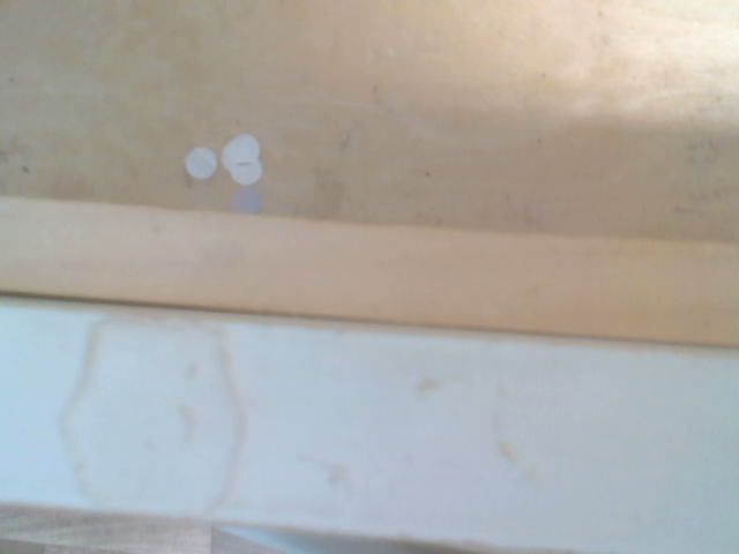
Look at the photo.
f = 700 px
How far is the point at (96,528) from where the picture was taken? Around 92.1 centimeters.
